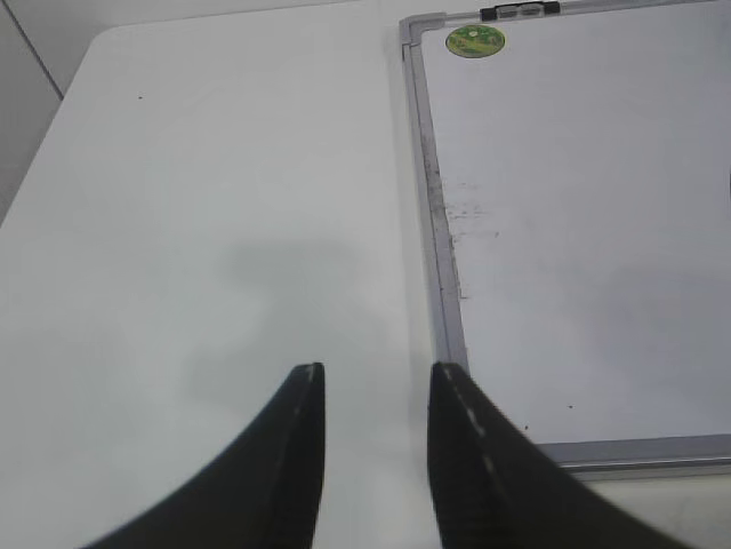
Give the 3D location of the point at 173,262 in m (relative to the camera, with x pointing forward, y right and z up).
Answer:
(0.422, -0.144, -0.005)

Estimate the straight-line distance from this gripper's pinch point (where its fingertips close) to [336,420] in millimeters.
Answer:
224

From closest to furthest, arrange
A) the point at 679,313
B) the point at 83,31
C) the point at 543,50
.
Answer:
the point at 679,313 → the point at 543,50 → the point at 83,31

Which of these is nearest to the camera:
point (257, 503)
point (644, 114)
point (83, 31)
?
point (257, 503)

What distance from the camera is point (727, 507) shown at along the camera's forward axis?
0.29 m

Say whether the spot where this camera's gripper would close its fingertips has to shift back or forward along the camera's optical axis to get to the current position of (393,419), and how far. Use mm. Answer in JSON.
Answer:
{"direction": "forward", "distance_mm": 211}

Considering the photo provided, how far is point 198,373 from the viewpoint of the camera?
0.36m

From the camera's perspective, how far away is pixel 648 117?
455mm

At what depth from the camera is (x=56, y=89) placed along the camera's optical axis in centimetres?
67.9

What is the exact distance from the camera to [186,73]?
574 millimetres

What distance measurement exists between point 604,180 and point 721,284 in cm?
10.7

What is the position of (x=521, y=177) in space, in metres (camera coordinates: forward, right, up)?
(0.430, 0.119, 0.059)

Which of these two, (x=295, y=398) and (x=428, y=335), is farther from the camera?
(x=428, y=335)

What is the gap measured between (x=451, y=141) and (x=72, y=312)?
316 mm

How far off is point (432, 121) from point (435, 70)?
7.0 cm

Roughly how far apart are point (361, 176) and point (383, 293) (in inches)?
4.61

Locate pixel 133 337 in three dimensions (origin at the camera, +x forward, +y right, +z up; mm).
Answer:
(385, -158, -56)

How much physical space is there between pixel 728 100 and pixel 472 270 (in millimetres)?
269

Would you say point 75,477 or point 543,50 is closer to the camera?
point 75,477

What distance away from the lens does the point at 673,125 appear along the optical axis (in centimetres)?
44.6

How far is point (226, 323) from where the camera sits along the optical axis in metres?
0.38

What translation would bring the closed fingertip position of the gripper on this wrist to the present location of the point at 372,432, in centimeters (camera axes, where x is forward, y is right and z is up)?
(20.8, 0.2, -6.8)

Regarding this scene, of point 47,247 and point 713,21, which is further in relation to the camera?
point 713,21

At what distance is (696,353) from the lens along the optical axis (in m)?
0.33

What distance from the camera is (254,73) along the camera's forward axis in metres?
0.56

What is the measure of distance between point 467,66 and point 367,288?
254 mm

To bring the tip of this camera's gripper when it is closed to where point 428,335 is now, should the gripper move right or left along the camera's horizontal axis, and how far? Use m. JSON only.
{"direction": "right", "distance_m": 0.038}
